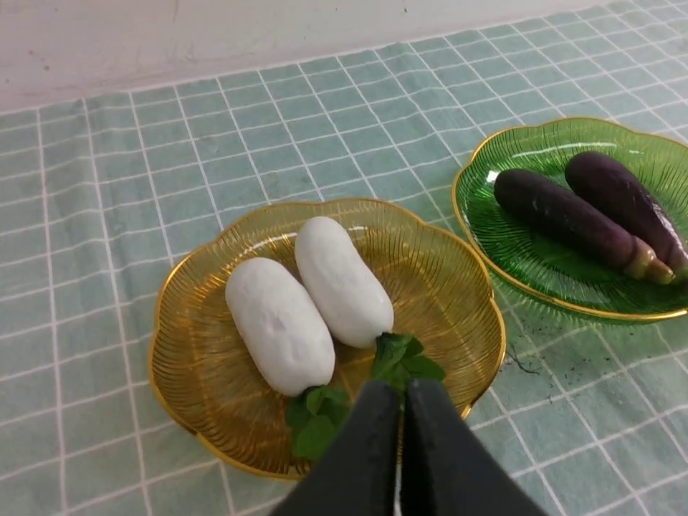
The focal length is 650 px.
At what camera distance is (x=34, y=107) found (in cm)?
72.4

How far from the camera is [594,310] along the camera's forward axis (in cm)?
45.9

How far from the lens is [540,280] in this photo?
52.6cm

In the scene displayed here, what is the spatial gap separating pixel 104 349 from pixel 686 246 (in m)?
0.46

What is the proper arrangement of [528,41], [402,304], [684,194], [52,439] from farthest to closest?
[528,41]
[684,194]
[402,304]
[52,439]

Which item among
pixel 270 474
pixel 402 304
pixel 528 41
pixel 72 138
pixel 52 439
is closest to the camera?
pixel 270 474

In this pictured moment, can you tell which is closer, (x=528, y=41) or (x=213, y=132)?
(x=213, y=132)

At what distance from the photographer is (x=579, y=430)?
43.4cm

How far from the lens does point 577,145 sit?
23.95 inches

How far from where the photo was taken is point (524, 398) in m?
0.45

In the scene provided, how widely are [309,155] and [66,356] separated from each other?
29.3 centimetres

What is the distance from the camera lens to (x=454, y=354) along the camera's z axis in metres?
0.47

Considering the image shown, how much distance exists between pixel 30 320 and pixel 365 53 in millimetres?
486

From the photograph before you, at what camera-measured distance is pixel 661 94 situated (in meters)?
0.72

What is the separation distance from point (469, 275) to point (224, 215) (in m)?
0.23

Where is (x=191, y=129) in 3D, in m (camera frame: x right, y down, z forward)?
(-0.158, -0.134, 0.691)

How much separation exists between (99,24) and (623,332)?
23.64 inches

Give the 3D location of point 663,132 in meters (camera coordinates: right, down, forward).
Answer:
(0.338, -0.132, 0.667)

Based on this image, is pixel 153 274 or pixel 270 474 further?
pixel 153 274

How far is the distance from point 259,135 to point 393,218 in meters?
0.22

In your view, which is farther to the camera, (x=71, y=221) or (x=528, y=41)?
(x=528, y=41)

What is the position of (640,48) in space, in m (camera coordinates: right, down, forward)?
(0.370, -0.262, 0.792)

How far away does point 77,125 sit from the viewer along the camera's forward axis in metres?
0.70
